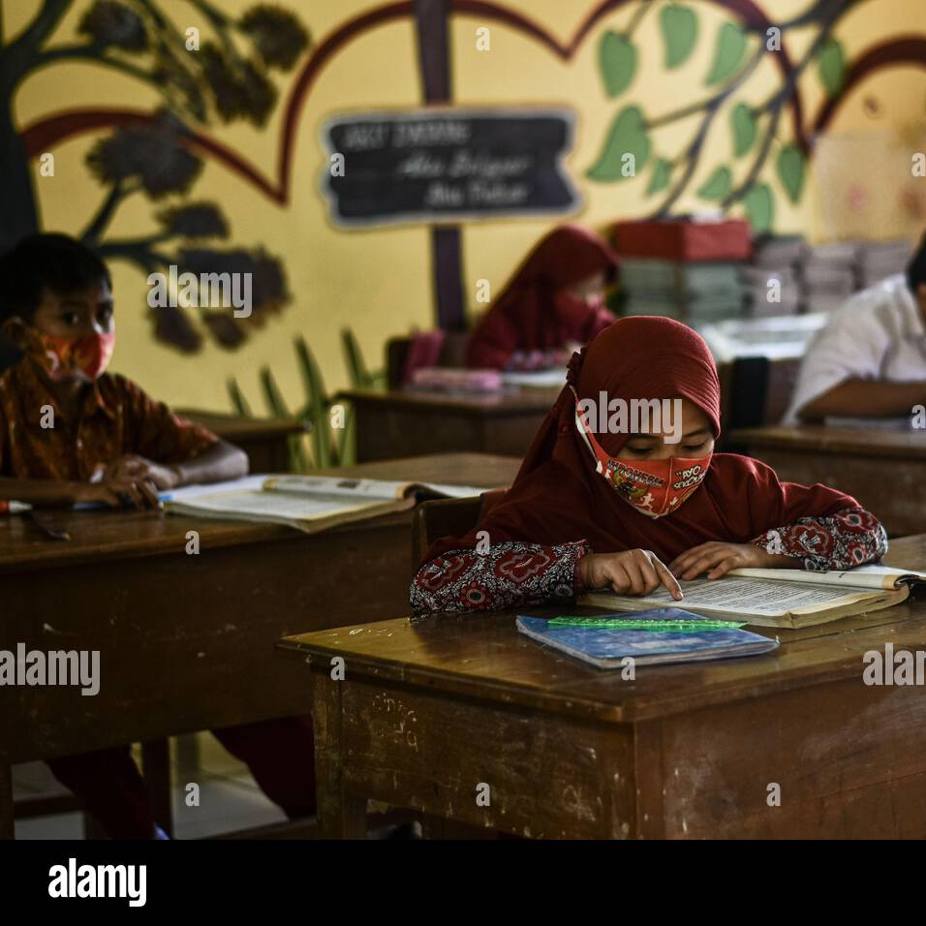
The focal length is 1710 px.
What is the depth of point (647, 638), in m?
1.841
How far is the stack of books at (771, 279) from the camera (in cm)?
730.5
